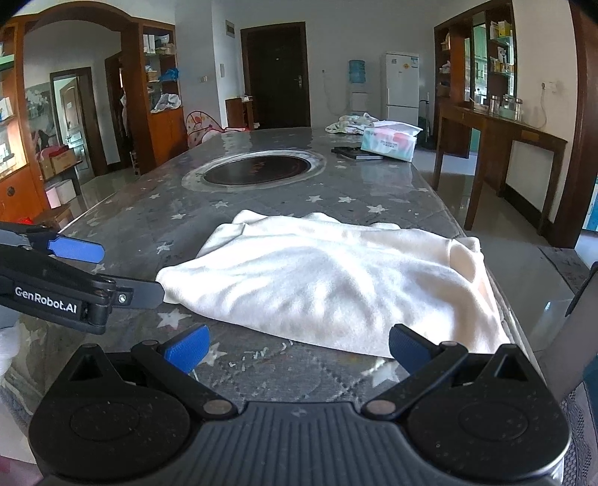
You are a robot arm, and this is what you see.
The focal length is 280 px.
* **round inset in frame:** yes
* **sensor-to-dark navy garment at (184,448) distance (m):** no dark navy garment visible
